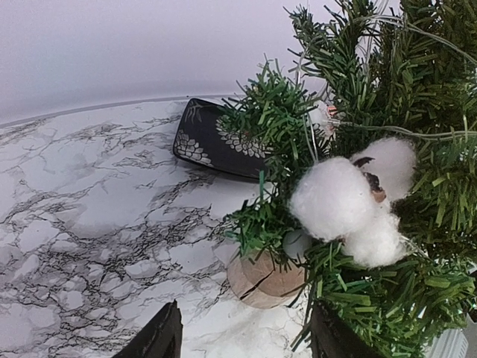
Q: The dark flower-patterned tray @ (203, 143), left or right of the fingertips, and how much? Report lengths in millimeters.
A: left by 73
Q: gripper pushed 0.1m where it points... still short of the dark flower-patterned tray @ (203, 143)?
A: yep
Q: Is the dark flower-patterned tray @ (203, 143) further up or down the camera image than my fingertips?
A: up
